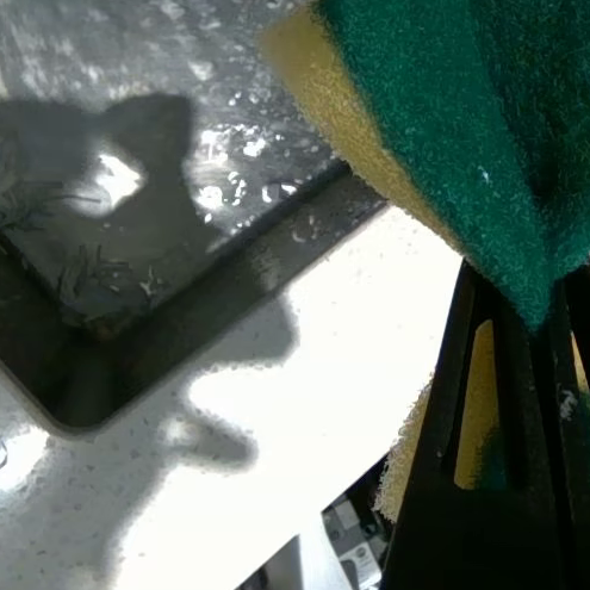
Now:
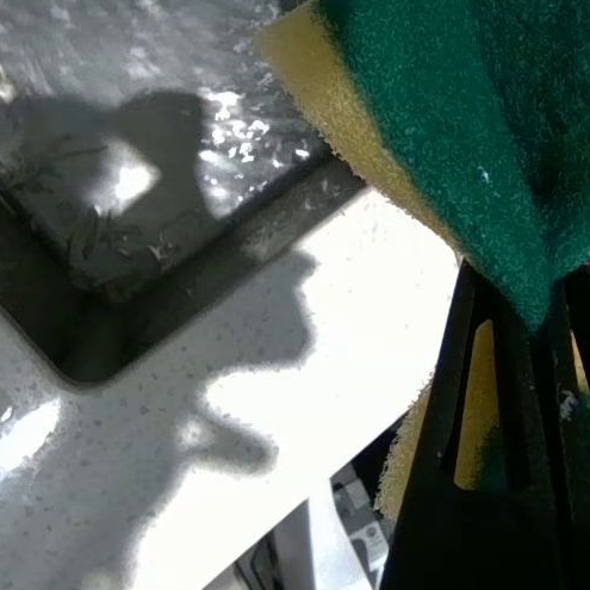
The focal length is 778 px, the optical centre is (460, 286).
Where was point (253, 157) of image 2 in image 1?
[242, 194]
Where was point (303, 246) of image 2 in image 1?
[288, 293]
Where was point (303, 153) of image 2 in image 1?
[290, 188]
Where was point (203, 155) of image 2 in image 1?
[194, 192]
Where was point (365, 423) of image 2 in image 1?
[352, 460]
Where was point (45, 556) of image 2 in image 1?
out of view
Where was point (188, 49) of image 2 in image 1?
[177, 89]
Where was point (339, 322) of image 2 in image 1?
[326, 362]
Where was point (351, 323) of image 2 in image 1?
[337, 363]
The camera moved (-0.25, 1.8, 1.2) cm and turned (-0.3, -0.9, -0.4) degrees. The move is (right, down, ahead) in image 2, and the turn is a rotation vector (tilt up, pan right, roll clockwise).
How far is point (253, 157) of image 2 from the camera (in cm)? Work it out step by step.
Same point in image 1: (242, 194)
Lens distortion: small
Corrected for the turn = (242, 194) rotated by (0.3, 0.9, 0.4) degrees = (256, 189)
Parallax in y = 189 - 157 = 32 px
Pixels from centre = 189 - 286 = -97 px
Depth = (focal length * move down - pixels from centre * move ahead) / parallax = (778 * 1.8 - (-97) * 1.2) / 32 = (1400.4 - (-116.4)) / 32 = 1516.8 / 32 = 47.4 cm
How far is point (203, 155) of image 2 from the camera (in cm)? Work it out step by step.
Same point in image 1: (194, 192)
Lens distortion: small
Corrected for the turn = (194, 192) rotated by (0.3, 0.9, 0.4) degrees = (208, 187)
Parallax in y = 187 - 155 = 32 px
Pixels from centre = 187 - 286 = -99 px
Depth = (focal length * move down - pixels from centre * move ahead) / parallax = (778 * 1.8 - (-99) * 1.2) / 32 = (1400.4 - (-118.8)) / 32 = 1519.2 / 32 = 47.5 cm
